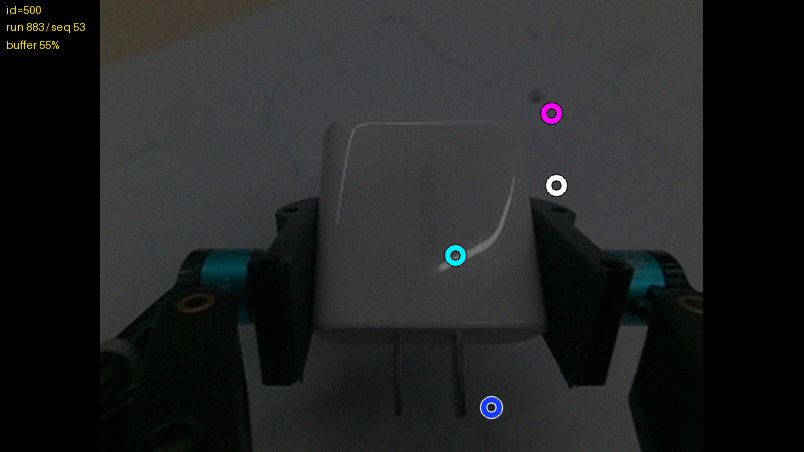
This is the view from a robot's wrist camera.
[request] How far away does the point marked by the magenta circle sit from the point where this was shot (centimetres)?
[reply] I'd say 15.6 cm.
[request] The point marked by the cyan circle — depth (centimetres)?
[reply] I'd say 8.7 cm.
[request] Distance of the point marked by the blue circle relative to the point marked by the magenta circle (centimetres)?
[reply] They're about 10.6 cm apart.
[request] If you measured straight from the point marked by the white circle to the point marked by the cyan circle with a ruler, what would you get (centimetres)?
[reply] Estimated: 7.3 cm.
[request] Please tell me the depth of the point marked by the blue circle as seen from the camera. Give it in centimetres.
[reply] I'd say 11.4 cm.
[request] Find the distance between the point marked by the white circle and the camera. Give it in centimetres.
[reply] Its depth is about 14.3 cm.
